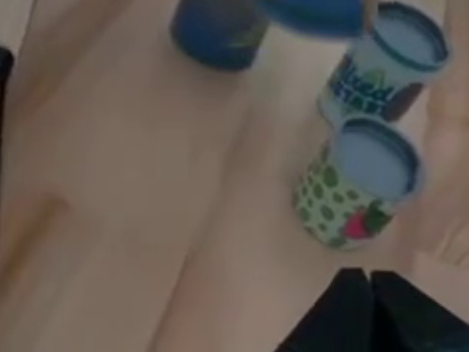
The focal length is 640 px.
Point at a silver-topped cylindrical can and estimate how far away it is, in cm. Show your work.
Pixel: (396, 58)
Opposite edges: (350, 47), (416, 97)
Size in the image = √((416 - 350)² + (97 - 47)²) = 83 px
Actual size ≈ 5.8 cm
Depth = focal length · actual size / size in the image = 640 · 5.8 / 83 = 44.7 cm
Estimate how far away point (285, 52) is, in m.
0.51
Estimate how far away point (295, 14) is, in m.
0.29
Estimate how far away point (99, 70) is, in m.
0.41
